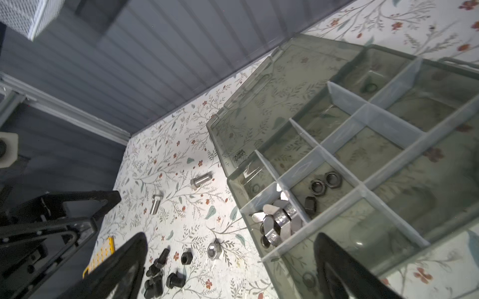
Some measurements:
Question: How far in front of the end effector tip, along its axis, is the black screw located at 173,280, in centimetres? Round it. Tell me briefly.
Answer: 12 centimetres from the fingertips.

Question: How far in front of the end effector tip, along its axis, is the black nut located at 187,257, in centimetres? Round it. Tell me briefly.
Answer: 15 centimetres from the fingertips.

Question: how far should the hand go to the side and up or down to be in front of the black screw located at 173,280
In centimetres, please. Round it. Answer in a sentence.
Answer: Move the gripper 11 centimetres to the left and 28 centimetres down.

Question: Tell me the horizontal and vertical moves to align the end effector with the black nut located at 187,257. In centimetres, please. Round it. Reply in plain English.
Answer: 8 centimetres to the left and 25 centimetres down to line up with the black nut located at 187,257.

